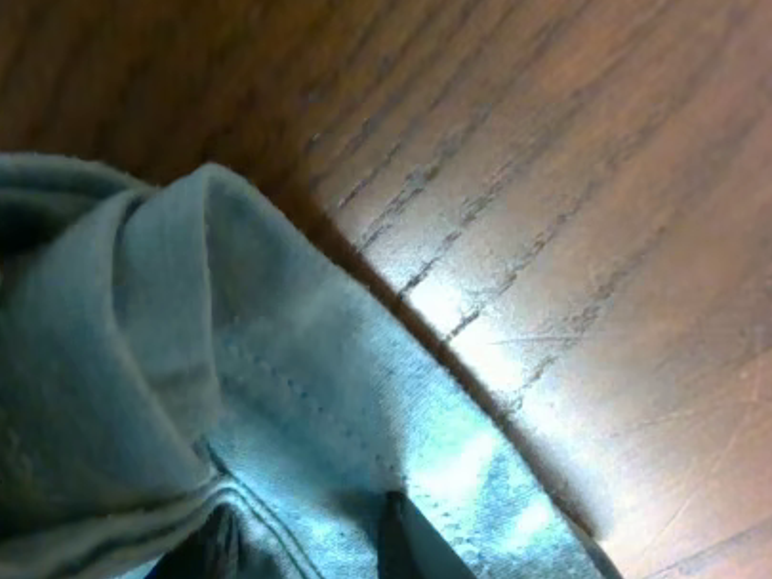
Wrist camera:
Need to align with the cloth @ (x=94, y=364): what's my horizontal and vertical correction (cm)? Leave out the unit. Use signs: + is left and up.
2.5, 3.6
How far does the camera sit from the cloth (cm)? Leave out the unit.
7.4
